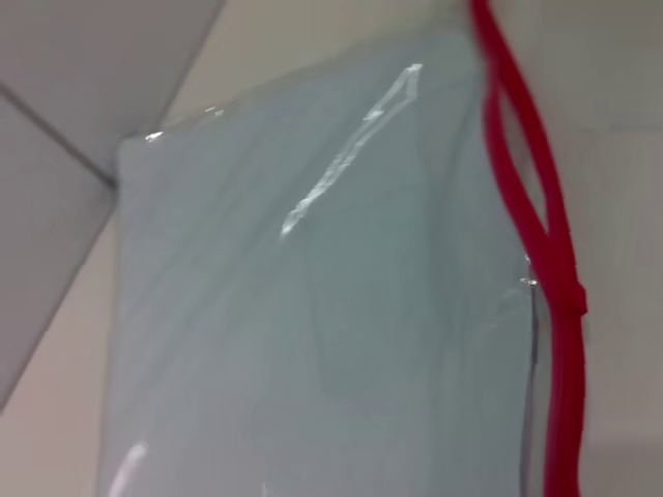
Input: please estimate depth for the spot at pixel (462, 186)
No need to be exact.
Output: Roughly 12 in.
Input: From this vantage point, how far off is the spot at pixel (20, 234)? No need to be exact.
Output: Roughly 14 in.
Input: What's the camera's distance to the spot at pixel (151, 269)? No need to be exact.
Output: Roughly 14 in.
Input: What's the distance to the spot at pixel (610, 176) from the camera position? No need to be exact.
Output: Roughly 11 in.
Input: Camera distance of the spot at pixel (477, 192)? No need to be exact.
Output: Roughly 11 in.
Input: Find the distance between the spot at pixel (119, 165) and the camera. No need to be exact.
Output: Roughly 16 in.
Input: Tell me the distance between the camera and the spot at pixel (458, 209). No need to be exact.
Output: Roughly 11 in.
